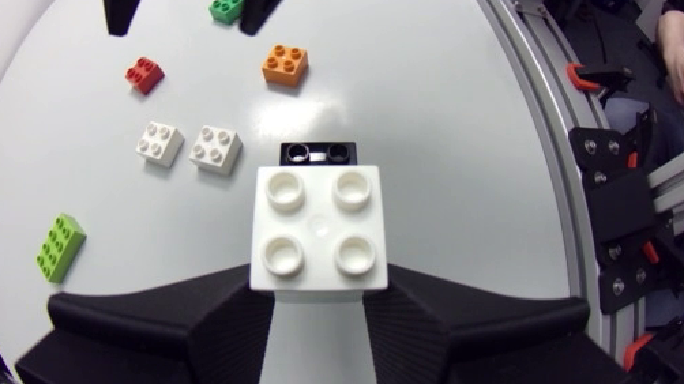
[request] Is the spot at pixel (330, 18) nearer to the point the photo was taken from than the black brick at (320, 154)?
[reply] no
[request] So which is further, the spot at pixel (66, 230) or the spot at pixel (529, 119)?
[reply] the spot at pixel (529, 119)
[request] What is the distance between the spot at pixel (330, 18) and the spot at pixel (529, 119), measured point to point, in cm?
[reply] 23.1 cm
[request] how far is the spot at pixel (271, 44) from the black brick at (320, 154) in real life
(in cm)
[reply] 21.8 cm
[request] Please report the distance between the lens and the spot at pixel (169, 37). (in cm)
[reply] 29.2 cm
[request] Give me the depth of the spot at pixel (402, 140). (in cm)
[reply] 24.8 cm
[request] Now find how far the spot at pixel (402, 140) is from the spot at pixel (470, 339). (in cm)
[reply] 22.1 cm
